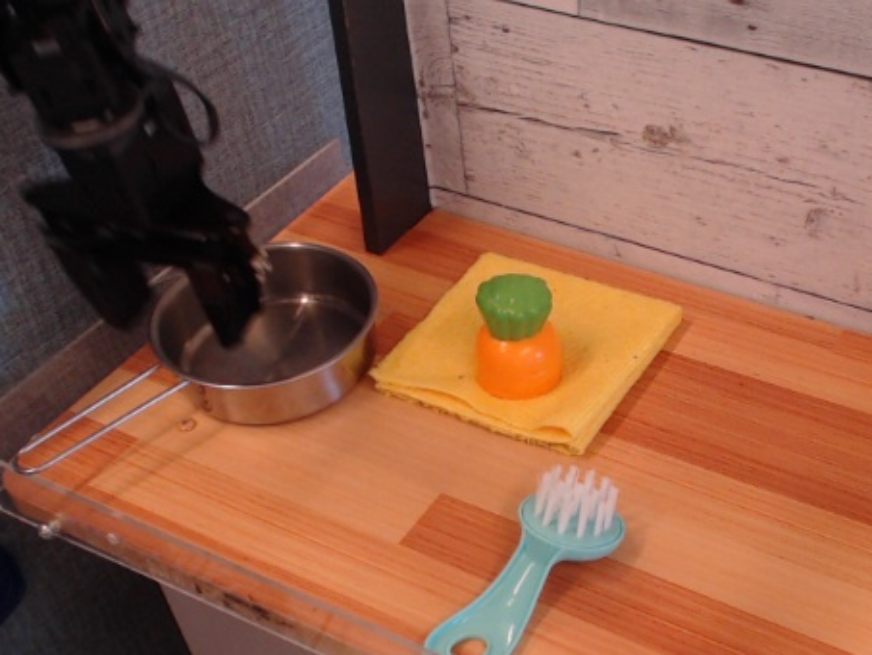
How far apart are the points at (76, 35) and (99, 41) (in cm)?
1.5
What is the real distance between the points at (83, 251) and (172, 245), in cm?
3.9
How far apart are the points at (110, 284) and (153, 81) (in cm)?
9.9
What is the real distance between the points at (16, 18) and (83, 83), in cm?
3.2
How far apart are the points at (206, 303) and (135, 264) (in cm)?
6.2
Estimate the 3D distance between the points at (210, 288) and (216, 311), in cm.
1.4
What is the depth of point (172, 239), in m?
0.49
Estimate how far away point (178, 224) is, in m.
0.46
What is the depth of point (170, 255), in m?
0.48
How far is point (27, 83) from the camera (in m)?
0.41
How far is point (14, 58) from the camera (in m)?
0.41
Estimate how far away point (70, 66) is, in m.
0.41
